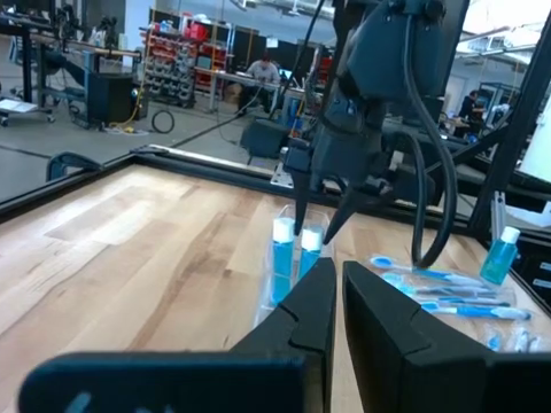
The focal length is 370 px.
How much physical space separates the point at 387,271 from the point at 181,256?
0.962 ft

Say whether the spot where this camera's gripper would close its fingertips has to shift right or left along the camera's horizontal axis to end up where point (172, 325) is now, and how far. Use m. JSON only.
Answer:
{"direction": "left", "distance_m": 0.115}

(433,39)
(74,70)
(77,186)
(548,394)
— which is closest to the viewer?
(548,394)

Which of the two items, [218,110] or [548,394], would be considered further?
[218,110]

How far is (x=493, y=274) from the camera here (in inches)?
21.85

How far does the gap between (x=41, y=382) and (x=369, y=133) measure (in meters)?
0.301

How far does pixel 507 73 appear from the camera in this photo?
3.692m

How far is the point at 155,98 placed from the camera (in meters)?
4.491

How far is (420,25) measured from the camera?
9.57 inches

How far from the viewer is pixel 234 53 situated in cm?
436.6

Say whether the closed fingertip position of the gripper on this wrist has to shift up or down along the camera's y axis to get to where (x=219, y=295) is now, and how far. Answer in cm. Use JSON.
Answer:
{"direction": "down", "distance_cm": 7.8}

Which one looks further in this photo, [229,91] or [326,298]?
[229,91]

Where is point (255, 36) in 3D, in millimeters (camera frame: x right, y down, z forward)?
(-221, -1946, 4280)

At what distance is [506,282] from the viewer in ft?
1.873

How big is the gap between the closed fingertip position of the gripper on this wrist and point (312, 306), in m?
0.036

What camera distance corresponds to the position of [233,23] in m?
4.244

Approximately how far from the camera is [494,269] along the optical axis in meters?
0.552

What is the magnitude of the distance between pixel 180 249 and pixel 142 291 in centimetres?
10.1

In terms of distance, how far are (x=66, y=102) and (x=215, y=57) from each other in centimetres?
163.3

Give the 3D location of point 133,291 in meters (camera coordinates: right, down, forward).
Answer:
(-0.146, 0.089, 0.395)

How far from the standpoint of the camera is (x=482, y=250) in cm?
67.7

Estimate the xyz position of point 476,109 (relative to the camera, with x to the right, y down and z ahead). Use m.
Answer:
(2.178, -1.049, 3.844)

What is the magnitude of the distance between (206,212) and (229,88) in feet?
13.637

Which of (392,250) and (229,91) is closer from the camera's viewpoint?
(392,250)

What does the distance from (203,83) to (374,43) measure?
14.892ft

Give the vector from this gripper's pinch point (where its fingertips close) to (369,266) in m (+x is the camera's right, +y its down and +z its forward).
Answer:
(0.121, 0.070, 0.437)

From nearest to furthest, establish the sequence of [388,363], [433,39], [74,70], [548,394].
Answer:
[548,394] < [388,363] < [433,39] < [74,70]
